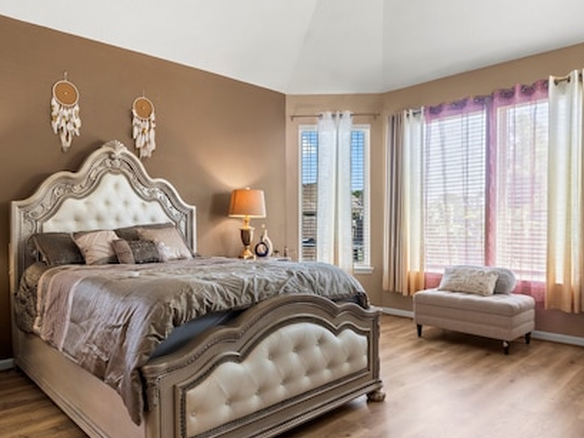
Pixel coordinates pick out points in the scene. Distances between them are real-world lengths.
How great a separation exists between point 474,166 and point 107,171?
12.4 ft

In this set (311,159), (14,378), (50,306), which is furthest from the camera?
(311,159)

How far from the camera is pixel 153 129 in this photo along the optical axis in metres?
4.21

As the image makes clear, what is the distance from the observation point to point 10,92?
331cm

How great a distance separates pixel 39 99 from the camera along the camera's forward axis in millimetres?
3469

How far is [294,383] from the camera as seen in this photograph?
2343 mm

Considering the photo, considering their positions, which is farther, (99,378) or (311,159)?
(311,159)

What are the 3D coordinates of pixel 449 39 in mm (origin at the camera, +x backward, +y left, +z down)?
(-4675, -1591, -1847)

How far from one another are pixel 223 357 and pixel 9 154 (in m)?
2.59

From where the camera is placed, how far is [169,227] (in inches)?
152

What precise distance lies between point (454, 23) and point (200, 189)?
3.04m

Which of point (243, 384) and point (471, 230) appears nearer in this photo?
point (243, 384)

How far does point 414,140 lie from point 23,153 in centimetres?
407

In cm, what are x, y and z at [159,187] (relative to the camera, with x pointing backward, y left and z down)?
(-418, 129, -30)

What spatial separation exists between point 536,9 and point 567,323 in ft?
9.47

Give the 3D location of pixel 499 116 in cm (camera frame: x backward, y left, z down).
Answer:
(-476, -212, -107)

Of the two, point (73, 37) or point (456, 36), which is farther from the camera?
point (456, 36)

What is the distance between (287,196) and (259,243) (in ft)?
3.10

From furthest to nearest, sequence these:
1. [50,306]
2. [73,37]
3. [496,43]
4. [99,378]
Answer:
[496,43] → [73,37] → [50,306] → [99,378]

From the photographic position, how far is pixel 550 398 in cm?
299

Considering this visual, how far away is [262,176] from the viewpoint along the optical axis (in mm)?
5338

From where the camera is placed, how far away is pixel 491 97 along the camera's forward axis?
483cm
